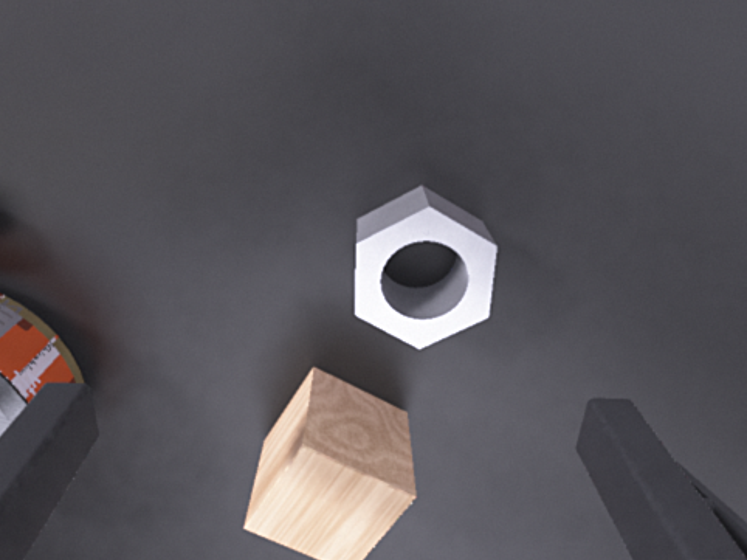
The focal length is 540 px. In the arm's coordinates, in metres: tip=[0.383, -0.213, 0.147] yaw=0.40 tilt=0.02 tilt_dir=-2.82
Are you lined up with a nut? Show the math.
Nut: pixel (433, 301)
Where the gripper would land: (347, 295)
Error right in the picture: about 0.027 m
Error up in the picture: about 0.004 m
Picture right, in the arm's axes = (cos(yaw), sin(yaw)) = (cos(0.40), sin(0.40)) = (0.921, 0.389)
Picture up, in the arm's axes = (-sin(yaw), cos(yaw)) = (-0.389, 0.921)
Move = error right * picture right + error up * picture up = 0.027 * (0.921, 0.389) + 0.004 * (-0.389, 0.921) = (0.023, 0.014) m
New position = tip + move = (0.383, -0.213) + (0.023, 0.014) = (0.406, -0.199) m
Length of the move = sqrt(0.023^2 + 0.014^2) = 0.027 m
Lined up (within 0.02 m)? 0.027 >= 0.02, so no
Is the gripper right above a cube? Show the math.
Cube: pixel (333, 473)
Where the gripper would land: (347, 295)
Error right in the picture: about -0.001 m
Error up in the picture: about -0.039 m
Picture right, in the arm's axes = (cos(yaw), sin(yaw)) = (cos(0.40), sin(0.40)) = (0.921, 0.389)
Picture up, in the arm's axes = (-sin(yaw), cos(yaw)) = (-0.389, 0.921)
Move = error right * picture right + error up * picture up = -0.001 * (0.921, 0.389) + (-0.039) * (-0.389, 0.921) = (0.014, -0.036) m
New position = tip + move = (0.383, -0.213) + (0.014, -0.036) = (0.397, -0.249) m
Length of the move = sqrt(0.014^2 + (-0.036)^2) = 0.039 m
Lined up (within 0.02 m)? 0.039 >= 0.02, so no
